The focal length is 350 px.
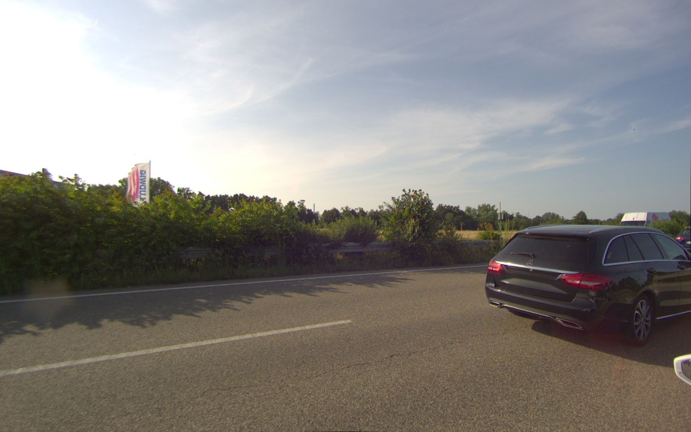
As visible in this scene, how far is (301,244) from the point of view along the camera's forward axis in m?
10.4

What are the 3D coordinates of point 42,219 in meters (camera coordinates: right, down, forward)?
(-6.44, 0.02, 7.46)

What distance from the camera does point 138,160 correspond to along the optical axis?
32.5 m

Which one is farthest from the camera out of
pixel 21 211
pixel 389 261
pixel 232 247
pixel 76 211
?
pixel 389 261

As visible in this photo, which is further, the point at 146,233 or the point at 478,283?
the point at 146,233

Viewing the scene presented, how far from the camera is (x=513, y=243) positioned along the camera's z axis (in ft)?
12.0

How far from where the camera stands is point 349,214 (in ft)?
38.9

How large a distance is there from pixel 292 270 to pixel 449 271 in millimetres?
5921

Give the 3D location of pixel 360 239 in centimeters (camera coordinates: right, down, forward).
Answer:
(39, 64, 1150)

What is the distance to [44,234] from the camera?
24.2 feet

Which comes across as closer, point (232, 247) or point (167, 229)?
point (167, 229)

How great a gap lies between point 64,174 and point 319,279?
20.1ft

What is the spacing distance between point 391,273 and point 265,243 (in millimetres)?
3541

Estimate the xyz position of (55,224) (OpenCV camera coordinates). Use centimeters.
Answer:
(-606, 11, 733)

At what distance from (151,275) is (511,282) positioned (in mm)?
7447

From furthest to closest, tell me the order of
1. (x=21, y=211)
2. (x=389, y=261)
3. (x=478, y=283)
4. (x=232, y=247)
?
(x=389, y=261)
(x=232, y=247)
(x=21, y=211)
(x=478, y=283)

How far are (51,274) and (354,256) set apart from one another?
7370 mm

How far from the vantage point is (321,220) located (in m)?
10.9

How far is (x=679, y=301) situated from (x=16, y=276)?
11361 mm

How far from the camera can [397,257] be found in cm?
1121

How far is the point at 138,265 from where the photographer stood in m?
8.07

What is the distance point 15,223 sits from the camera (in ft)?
22.9
